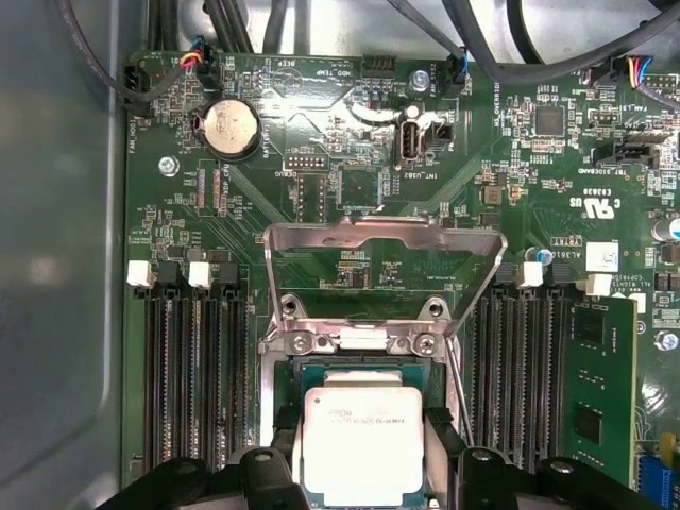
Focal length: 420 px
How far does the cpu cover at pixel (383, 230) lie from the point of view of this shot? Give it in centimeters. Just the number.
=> 16.2
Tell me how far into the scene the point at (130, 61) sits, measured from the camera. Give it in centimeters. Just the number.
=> 15.8
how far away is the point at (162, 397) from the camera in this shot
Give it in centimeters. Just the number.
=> 15.7
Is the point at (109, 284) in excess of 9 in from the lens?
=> no
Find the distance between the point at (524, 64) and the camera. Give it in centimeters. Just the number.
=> 16.2
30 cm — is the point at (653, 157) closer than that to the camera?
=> yes
